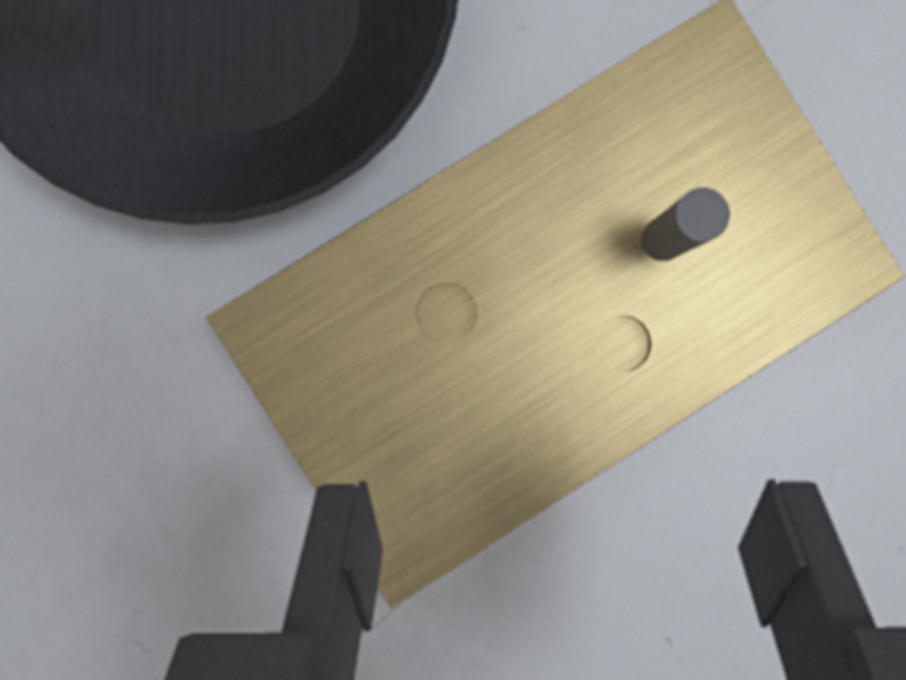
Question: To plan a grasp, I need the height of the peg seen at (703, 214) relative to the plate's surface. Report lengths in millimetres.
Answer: 38 millimeters

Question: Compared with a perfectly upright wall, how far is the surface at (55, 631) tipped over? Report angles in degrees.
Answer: 90°

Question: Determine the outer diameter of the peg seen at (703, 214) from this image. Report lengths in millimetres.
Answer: 14 millimeters

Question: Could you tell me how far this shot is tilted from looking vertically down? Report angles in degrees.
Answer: 3°

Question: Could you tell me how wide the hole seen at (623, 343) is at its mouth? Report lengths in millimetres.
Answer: 17 millimeters

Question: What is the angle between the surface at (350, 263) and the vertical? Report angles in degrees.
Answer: 90°

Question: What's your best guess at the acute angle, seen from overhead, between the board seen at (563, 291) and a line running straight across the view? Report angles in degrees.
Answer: 32°

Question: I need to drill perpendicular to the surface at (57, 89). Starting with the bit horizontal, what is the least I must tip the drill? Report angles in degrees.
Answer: 51°

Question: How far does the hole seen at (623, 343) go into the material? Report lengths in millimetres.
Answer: 4 millimeters

